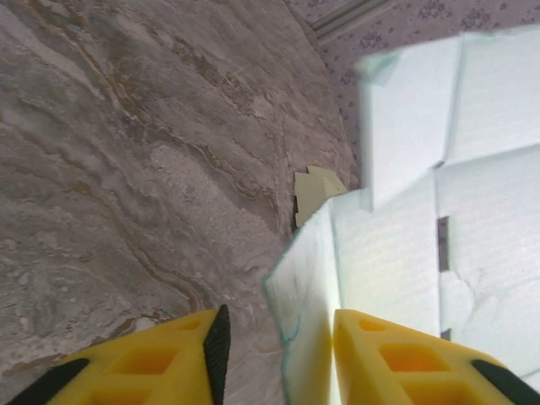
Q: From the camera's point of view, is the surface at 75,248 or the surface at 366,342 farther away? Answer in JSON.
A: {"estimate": "surface at 75,248"}
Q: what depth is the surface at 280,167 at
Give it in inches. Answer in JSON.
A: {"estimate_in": 15.8}
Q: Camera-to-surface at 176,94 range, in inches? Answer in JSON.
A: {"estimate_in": 10.8}
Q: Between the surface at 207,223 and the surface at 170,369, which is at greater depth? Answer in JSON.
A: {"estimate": "surface at 207,223"}
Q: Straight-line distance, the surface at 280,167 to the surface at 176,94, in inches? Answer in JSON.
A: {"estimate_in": 6.4}
